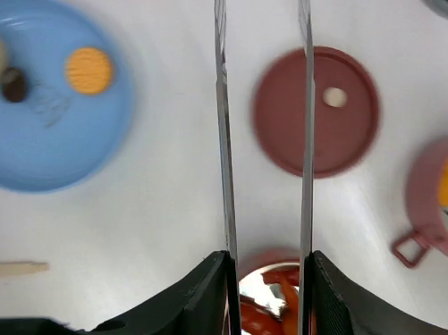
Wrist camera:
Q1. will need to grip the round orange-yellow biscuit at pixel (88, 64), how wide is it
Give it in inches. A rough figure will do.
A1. Approximately 2 in.

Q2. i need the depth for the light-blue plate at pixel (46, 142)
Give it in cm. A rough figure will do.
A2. Approximately 38 cm.

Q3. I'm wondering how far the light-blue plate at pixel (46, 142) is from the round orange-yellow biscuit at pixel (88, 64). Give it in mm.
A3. Approximately 95 mm.

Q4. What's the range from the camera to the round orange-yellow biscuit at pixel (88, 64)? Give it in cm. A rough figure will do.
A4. Approximately 36 cm.

